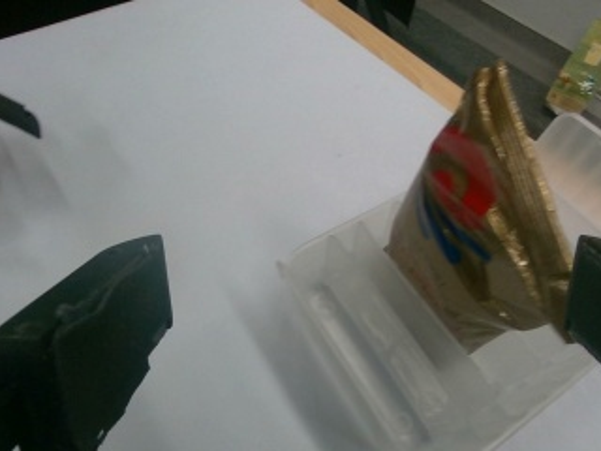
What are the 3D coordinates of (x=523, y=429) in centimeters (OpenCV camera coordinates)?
(14.2, 13.0, 24.9)

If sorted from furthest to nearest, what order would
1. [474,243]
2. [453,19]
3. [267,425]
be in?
[453,19] > [267,425] > [474,243]

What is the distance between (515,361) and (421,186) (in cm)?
17.5

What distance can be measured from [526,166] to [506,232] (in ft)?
0.073

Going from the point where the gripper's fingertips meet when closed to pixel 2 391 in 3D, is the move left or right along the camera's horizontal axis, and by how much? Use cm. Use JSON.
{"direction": "left", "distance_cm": 5.7}

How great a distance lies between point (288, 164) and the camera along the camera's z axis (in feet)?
1.215

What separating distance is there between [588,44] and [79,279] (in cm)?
155.9

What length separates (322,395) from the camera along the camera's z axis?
26.1 centimetres

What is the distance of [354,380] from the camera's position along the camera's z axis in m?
0.259

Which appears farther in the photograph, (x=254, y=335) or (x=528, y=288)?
(x=254, y=335)

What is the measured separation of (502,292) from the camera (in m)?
0.148

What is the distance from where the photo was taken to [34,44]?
1.540ft

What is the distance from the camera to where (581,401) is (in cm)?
25.7

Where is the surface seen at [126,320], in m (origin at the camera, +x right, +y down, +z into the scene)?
(-0.030, 0.017, 0.074)

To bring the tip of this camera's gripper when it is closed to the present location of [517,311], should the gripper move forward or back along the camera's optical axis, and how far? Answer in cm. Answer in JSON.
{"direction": "forward", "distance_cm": 3.7}

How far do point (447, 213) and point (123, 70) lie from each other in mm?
407

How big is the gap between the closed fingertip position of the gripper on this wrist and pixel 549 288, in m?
0.057

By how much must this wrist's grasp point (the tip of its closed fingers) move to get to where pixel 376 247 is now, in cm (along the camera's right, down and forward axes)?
(3.0, 0.7, 13.7)

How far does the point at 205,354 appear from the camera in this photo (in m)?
0.278

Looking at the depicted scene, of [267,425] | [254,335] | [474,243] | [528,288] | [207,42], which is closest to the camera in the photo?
[528,288]

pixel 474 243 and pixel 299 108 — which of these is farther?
pixel 299 108

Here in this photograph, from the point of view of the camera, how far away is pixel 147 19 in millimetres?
496

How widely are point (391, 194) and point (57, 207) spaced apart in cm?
27.8

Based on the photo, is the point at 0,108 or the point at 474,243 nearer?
the point at 474,243

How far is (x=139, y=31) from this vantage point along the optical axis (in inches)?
19.05

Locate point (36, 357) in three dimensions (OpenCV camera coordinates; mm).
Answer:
(-35, 18, 57)

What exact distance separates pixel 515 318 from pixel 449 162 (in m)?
0.067
